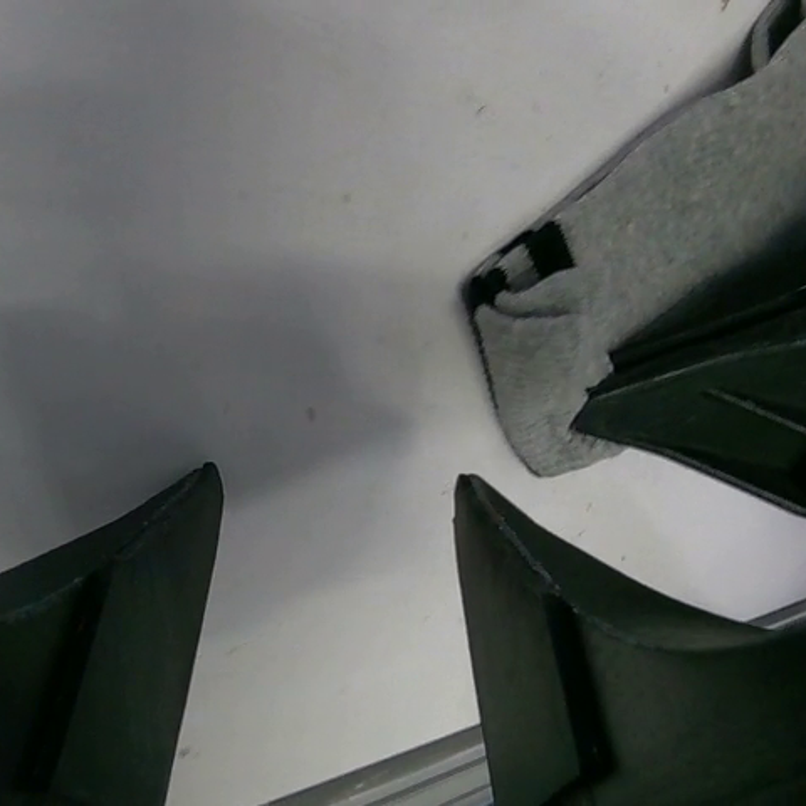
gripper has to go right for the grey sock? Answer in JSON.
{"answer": true}
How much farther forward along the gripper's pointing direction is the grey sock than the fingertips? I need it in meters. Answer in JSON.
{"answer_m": 0.093}
